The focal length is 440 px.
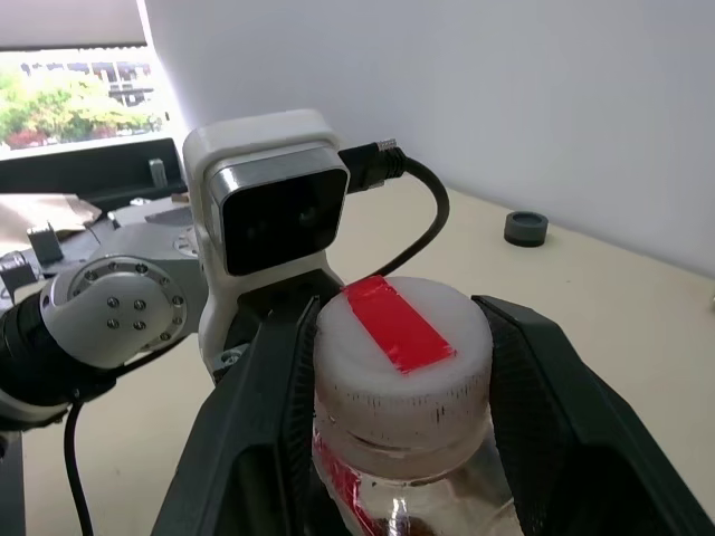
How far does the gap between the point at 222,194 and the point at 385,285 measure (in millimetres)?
54

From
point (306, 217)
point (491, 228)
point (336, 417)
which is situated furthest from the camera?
point (491, 228)

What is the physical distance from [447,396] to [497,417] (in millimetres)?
13

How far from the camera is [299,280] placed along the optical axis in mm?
176

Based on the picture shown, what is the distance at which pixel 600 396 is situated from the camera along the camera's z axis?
6.4 centimetres

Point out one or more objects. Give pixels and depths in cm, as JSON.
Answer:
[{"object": "cap", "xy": [401, 336], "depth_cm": 8.6}]

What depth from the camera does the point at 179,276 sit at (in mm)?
229

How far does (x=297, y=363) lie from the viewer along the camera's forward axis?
71 mm

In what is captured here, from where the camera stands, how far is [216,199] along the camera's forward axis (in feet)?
0.407

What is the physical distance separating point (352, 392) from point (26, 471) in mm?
414

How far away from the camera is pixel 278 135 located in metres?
0.134

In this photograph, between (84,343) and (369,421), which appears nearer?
(369,421)

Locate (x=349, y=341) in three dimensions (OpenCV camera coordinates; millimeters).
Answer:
(-1, 14, 87)

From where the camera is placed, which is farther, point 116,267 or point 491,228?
point 491,228

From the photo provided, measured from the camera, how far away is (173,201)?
1.042 meters

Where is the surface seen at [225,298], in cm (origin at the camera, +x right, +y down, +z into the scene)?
(-4.6, 1.1, 16.0)

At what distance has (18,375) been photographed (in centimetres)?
23.1

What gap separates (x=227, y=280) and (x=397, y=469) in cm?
9.6
